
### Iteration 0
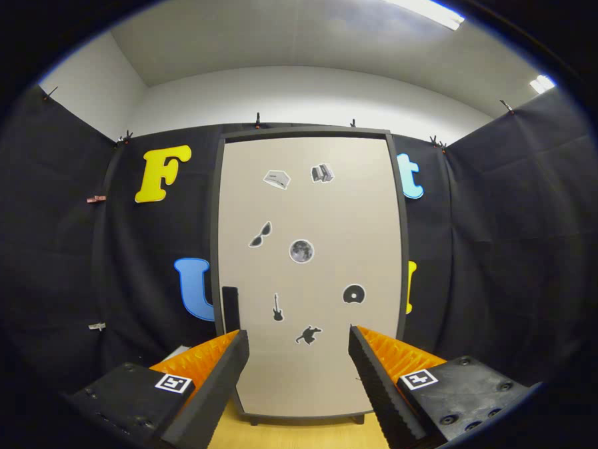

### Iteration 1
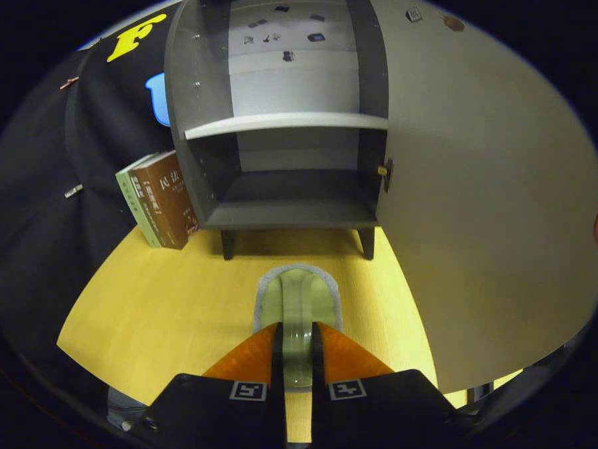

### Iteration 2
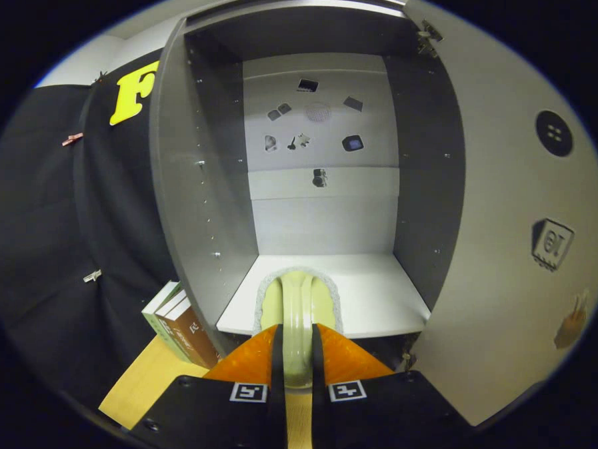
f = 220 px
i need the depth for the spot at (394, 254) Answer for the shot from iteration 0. Roughly 15.3 inches.
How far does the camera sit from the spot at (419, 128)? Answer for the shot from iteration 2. Roughly 12.4 inches.
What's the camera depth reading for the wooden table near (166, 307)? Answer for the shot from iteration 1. Roughly 14.8 inches.
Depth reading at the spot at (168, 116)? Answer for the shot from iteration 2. Roughly 7.5 inches.
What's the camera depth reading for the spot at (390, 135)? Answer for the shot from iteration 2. Roughly 17.4 inches.
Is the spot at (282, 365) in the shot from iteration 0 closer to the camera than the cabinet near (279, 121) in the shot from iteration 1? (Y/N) N.
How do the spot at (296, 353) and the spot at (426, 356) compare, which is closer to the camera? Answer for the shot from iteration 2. The spot at (296, 353).
